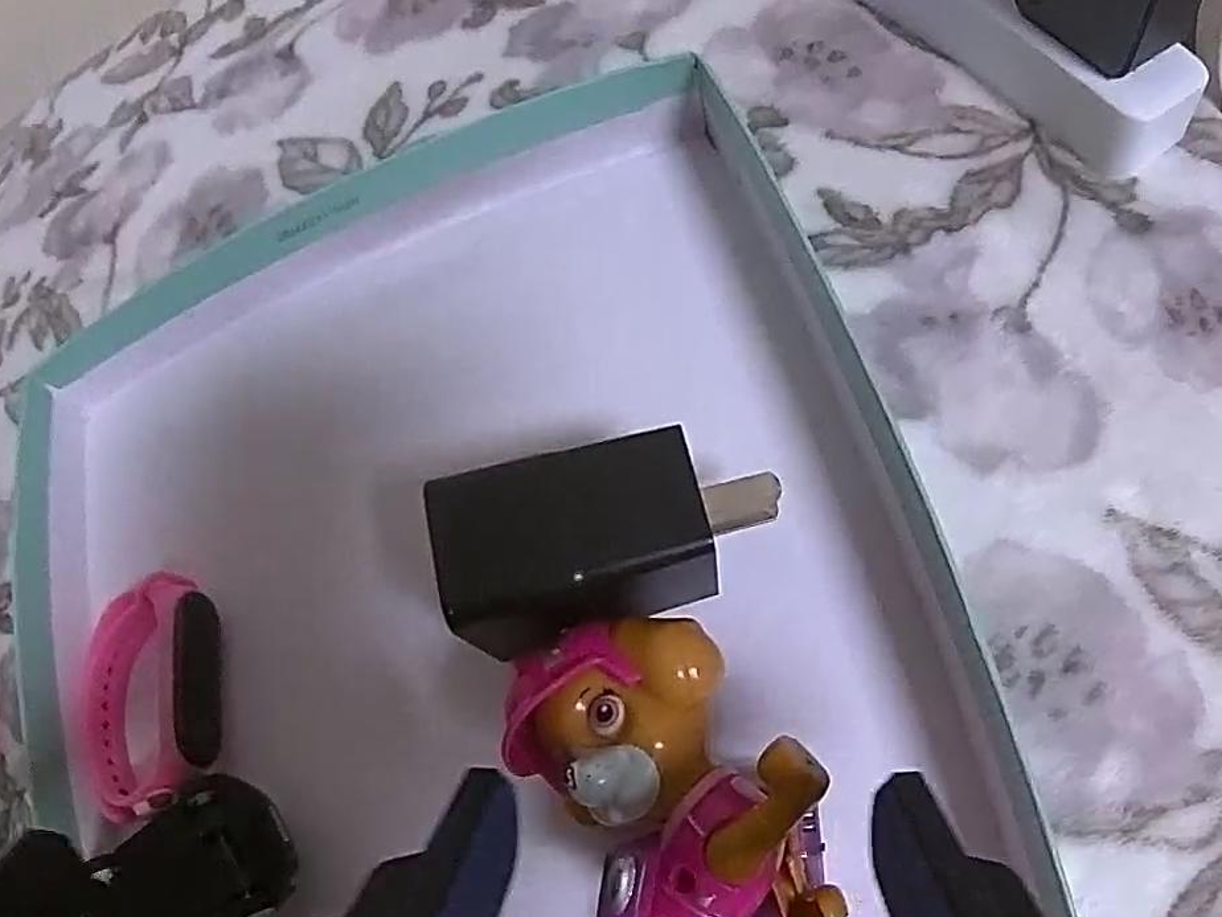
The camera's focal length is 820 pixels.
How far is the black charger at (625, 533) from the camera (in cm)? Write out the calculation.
Actual span ≈ 6.7 cm
Edge pixels: (436, 580), (779, 496)
Span in the image = √((779 − 436)² + (580 − 496)²) = 353 px
Distance = focal length × actual span ÷ span in the image = 820 × 6.7 ÷ 353 = 15.6 cm
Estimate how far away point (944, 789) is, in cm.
16.4
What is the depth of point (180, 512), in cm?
20.5
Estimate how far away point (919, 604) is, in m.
0.173
